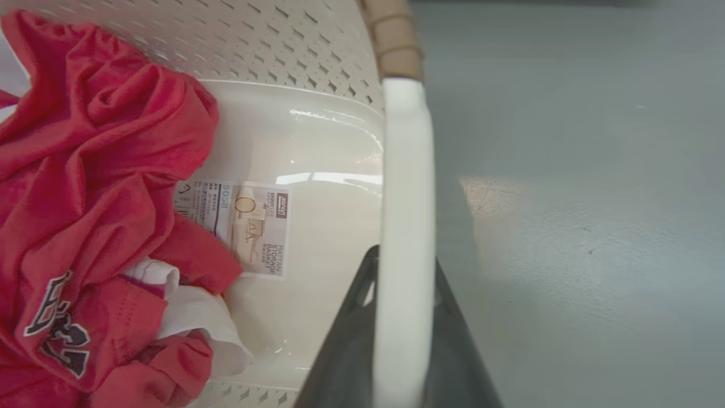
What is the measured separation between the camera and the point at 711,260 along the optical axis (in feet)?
0.550

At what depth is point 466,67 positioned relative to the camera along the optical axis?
0.218m

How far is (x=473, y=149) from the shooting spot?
21.2cm

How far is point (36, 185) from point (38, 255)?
28 mm

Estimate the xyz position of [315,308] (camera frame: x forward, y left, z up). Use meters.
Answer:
(0.205, 0.025, -0.056)

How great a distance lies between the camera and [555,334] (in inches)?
7.32

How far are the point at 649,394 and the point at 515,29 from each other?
0.673ft

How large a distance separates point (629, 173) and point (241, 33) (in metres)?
0.194

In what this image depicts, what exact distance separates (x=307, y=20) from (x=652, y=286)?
0.200 m

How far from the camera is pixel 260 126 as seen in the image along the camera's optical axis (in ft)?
0.702

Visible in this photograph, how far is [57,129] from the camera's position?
0.182 m

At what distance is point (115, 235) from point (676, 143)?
0.265 m

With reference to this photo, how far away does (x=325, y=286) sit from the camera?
206mm

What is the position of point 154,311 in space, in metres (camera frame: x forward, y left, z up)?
(0.177, 0.091, -0.048)

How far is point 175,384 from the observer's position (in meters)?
0.181

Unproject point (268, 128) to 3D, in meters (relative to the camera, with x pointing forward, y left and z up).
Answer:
(0.213, 0.048, 0.038)

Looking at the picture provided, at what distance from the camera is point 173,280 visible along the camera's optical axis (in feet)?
0.606

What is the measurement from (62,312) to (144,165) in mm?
70
